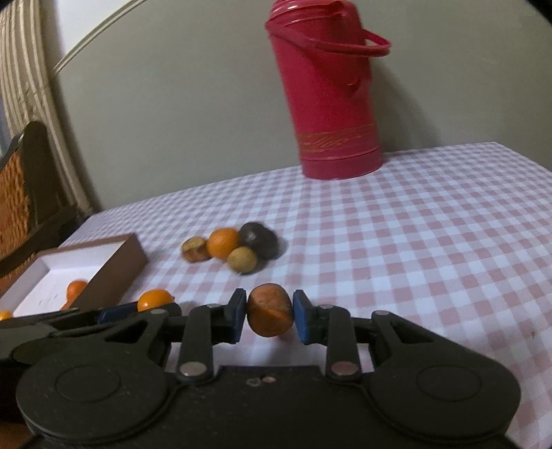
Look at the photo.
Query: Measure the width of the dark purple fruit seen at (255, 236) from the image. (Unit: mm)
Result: 25 mm.
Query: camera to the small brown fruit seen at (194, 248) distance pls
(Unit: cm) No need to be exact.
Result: 27 cm.
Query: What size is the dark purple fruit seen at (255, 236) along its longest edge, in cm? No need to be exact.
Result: 4 cm.
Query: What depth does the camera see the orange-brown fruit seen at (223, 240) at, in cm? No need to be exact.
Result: 26 cm.
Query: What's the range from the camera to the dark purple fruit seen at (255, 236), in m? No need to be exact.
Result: 0.24 m.
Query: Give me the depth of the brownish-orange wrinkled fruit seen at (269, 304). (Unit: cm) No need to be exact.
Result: 13 cm.
